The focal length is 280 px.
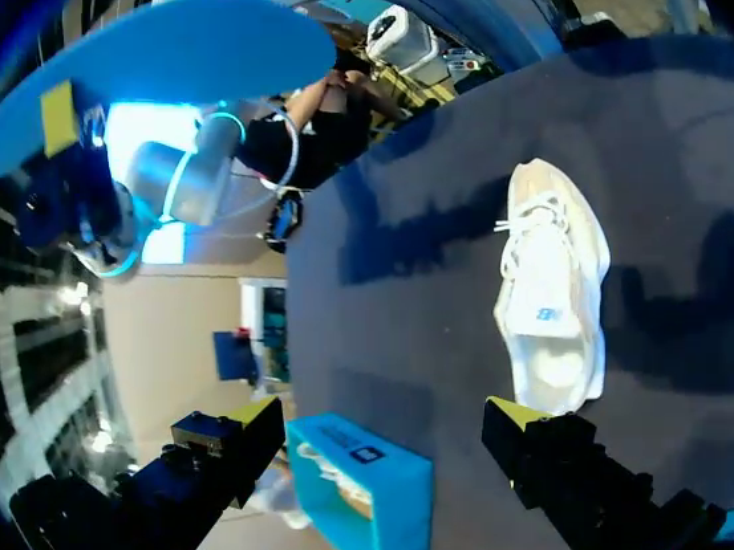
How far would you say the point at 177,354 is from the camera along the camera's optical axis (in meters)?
1.805

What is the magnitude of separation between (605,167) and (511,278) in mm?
198

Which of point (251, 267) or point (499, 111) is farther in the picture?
point (251, 267)

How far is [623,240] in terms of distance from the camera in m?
0.210

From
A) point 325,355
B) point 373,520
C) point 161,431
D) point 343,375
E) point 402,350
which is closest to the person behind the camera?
point 373,520

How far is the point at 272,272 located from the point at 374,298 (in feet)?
6.172

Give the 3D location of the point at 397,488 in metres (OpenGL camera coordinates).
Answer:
(0.044, -0.343, -0.355)

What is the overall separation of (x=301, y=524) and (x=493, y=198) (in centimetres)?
189.3

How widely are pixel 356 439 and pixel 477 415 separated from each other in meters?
0.289

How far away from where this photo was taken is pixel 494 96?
347mm

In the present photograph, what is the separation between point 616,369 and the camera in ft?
0.669

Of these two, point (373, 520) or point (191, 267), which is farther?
point (191, 267)

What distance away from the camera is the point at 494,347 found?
13.57 inches

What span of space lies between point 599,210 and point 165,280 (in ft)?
7.711

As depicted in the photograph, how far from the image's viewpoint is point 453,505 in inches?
13.98

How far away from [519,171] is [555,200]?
0.212ft

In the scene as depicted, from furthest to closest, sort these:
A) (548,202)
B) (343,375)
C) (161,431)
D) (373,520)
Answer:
(161,431) → (343,375) → (373,520) → (548,202)

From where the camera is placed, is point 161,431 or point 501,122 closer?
point 501,122

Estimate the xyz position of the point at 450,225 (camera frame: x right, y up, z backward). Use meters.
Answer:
(0.129, 0.078, -0.421)

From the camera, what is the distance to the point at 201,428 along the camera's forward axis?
64 mm

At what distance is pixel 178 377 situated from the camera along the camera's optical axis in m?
1.803

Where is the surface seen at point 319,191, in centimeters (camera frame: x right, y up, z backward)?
(-14.5, 25.2, -81.2)

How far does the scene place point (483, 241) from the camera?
14.56 inches
